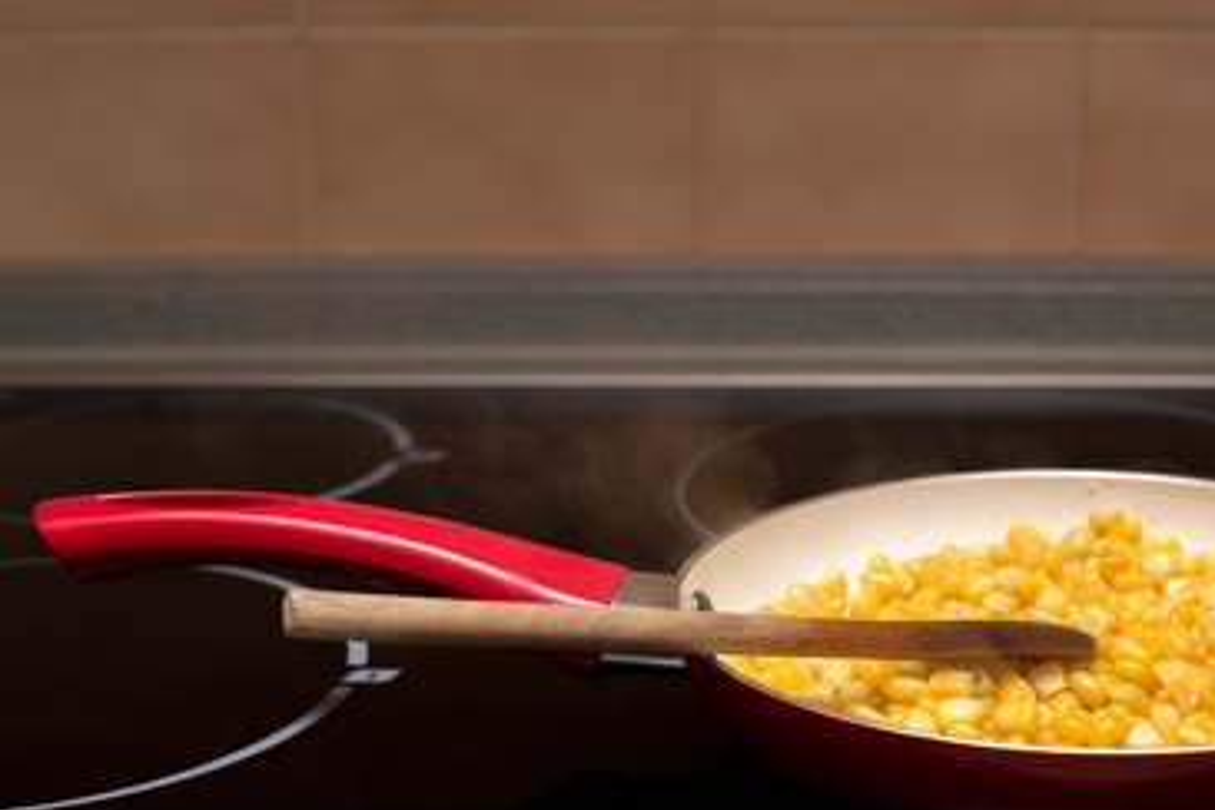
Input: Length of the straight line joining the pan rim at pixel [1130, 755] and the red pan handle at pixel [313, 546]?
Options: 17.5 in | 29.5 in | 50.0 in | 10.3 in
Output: 10.3 in
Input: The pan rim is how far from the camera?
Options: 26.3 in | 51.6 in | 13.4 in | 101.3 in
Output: 26.3 in
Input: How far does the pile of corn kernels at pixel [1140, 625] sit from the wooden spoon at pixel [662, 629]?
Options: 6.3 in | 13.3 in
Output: 6.3 in
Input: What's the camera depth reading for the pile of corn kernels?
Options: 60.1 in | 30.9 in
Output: 30.9 in
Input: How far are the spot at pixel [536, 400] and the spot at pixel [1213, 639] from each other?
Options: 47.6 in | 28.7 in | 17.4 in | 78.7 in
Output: 17.4 in
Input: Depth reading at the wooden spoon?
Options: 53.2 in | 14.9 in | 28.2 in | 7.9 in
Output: 28.2 in
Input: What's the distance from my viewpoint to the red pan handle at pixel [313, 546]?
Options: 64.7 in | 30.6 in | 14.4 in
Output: 30.6 in
